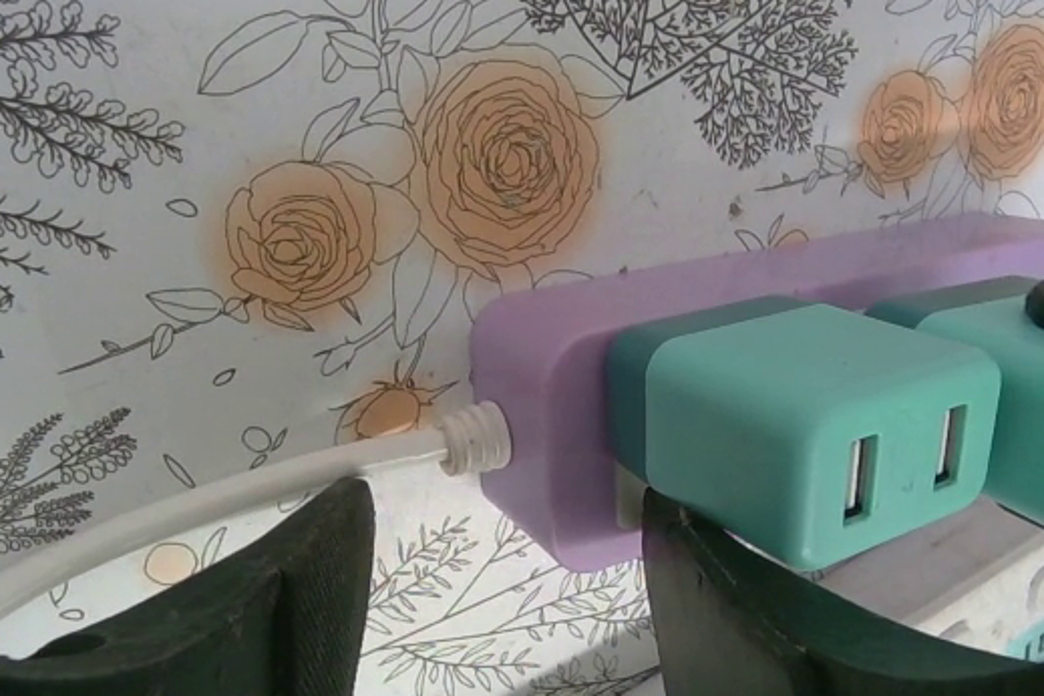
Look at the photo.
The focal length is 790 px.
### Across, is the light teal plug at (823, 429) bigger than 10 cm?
No.

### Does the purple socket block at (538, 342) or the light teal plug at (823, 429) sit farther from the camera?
purple socket block

